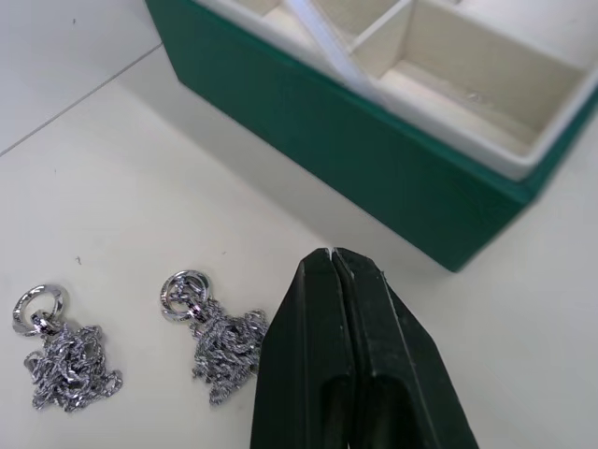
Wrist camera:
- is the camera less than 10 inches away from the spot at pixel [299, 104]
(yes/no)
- yes
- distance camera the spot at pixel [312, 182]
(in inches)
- 6.7 inches
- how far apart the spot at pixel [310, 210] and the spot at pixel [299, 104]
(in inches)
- 1.9 inches
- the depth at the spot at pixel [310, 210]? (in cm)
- 16.4 centimeters
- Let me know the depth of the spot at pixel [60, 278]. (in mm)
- 157 millimeters
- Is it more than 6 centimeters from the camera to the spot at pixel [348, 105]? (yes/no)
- yes
